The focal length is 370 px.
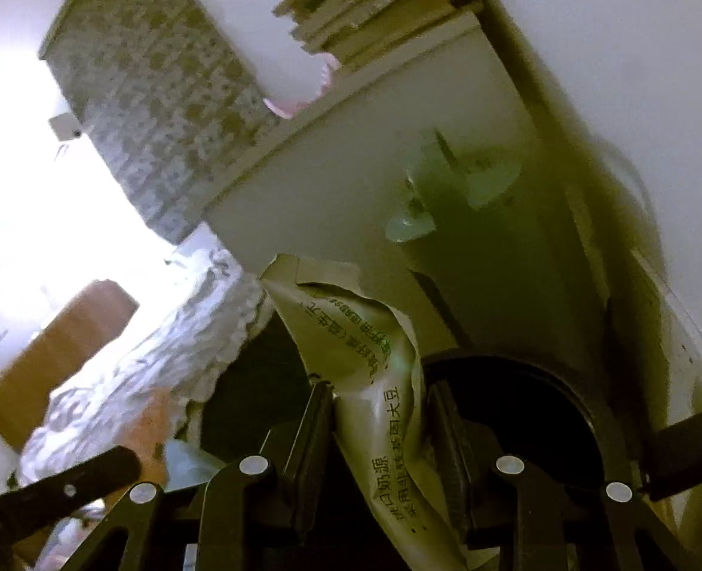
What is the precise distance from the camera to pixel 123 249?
7.997 ft

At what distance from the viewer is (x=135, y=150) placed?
1949mm

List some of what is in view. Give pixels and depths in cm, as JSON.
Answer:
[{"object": "crumpled printed packet", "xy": [380, 405], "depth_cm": 10.6}]

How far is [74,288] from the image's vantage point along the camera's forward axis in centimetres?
238.4

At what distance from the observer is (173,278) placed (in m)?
2.465

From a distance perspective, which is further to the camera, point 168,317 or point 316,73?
point 168,317

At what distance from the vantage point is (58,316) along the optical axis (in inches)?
83.64

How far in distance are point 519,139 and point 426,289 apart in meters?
0.272

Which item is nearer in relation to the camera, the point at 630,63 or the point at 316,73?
the point at 630,63

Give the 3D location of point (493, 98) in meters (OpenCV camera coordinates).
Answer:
(0.195, -0.267, 0.448)

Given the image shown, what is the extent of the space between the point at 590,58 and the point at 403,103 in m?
0.301

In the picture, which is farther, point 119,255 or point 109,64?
point 119,255

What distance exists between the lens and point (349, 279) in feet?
0.433

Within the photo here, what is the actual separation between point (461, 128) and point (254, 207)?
1.198 ft

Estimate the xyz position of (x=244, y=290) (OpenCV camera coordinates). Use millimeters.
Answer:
(-331, 12, 1125)

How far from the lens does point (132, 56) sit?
160.7 cm

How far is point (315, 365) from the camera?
0.124 metres

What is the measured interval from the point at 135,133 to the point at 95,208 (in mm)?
789
